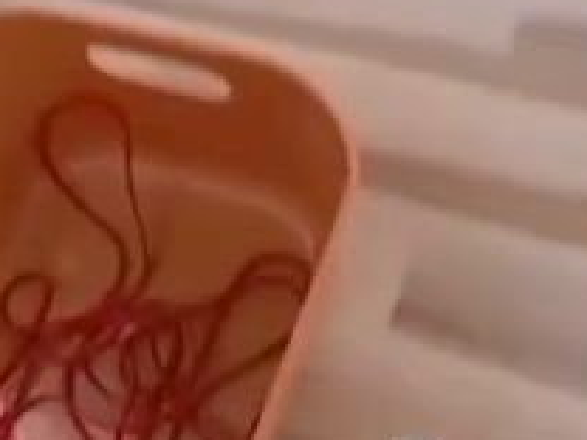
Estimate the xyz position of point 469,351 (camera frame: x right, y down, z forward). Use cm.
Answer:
(5.4, 4.2, 30.6)

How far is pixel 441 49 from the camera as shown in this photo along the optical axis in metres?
0.34

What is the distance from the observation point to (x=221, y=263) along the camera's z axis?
1.058 ft

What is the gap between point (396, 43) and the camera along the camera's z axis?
1.122 ft

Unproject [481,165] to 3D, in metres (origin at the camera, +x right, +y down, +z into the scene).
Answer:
(0.059, -0.017, 0.324)

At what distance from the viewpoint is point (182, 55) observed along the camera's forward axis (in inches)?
10.59

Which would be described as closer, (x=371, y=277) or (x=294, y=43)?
(x=371, y=277)

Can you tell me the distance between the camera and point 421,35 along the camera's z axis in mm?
341

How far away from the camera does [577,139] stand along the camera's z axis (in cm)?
32.2

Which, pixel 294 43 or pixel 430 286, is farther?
pixel 294 43

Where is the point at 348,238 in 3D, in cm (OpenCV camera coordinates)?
(1.7, 0.7, 32.3)

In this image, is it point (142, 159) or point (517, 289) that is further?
point (142, 159)

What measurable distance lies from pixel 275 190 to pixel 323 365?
0.06 m

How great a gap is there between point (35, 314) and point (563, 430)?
0.590 feet

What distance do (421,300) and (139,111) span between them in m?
0.11

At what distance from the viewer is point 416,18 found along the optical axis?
0.34 m

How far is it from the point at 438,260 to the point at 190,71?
0.335 ft

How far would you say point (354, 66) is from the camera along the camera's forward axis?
1.122 feet

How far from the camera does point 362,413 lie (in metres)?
0.30

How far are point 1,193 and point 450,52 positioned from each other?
0.536 ft

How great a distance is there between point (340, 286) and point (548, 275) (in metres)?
0.06
